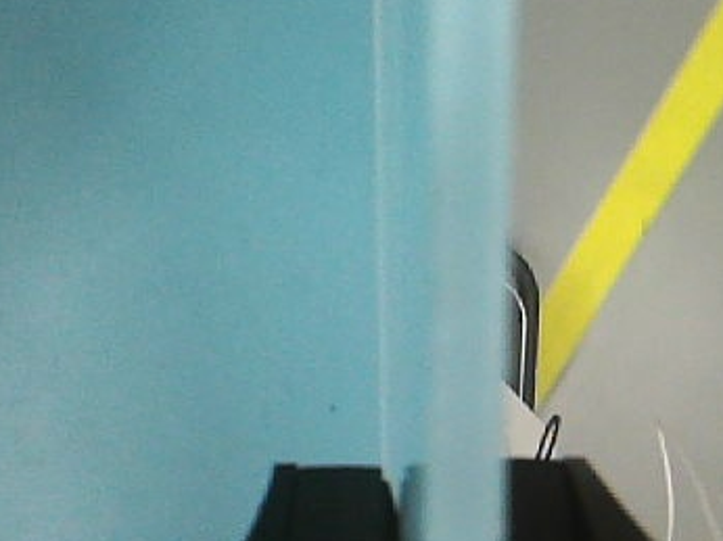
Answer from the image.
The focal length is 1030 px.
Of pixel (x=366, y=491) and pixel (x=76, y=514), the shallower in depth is pixel (x=366, y=491).
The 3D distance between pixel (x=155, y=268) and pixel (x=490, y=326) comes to 13.7 cm.
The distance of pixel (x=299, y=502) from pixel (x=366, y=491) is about 0.7 cm.
